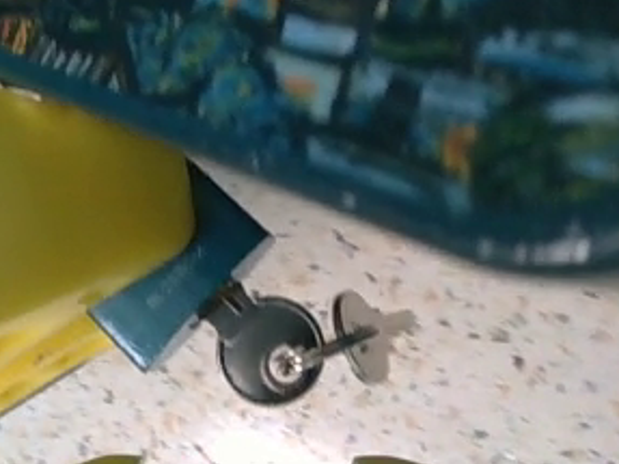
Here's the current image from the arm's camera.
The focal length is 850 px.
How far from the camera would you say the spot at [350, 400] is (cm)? That's 18.3 cm.
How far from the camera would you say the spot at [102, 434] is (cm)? Close to 21.7 cm.
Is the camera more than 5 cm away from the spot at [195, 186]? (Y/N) Y
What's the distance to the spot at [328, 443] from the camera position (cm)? Roughly 18.6 cm from the viewpoint.
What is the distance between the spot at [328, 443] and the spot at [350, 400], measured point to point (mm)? Around 11 mm, point to point.
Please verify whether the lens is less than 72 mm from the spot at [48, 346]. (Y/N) N
